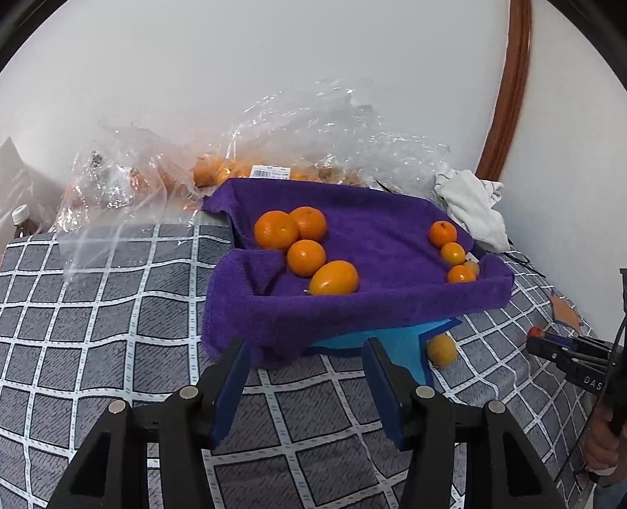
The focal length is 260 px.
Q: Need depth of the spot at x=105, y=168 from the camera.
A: 21.2 centimeters
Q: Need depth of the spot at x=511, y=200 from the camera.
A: 57.6 centimeters
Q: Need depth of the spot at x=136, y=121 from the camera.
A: 31.6 centimeters
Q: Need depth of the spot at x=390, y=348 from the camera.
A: 18.0 centimeters
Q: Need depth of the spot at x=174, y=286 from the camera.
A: 17.7 centimeters
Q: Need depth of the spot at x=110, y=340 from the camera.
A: 12.2 centimeters
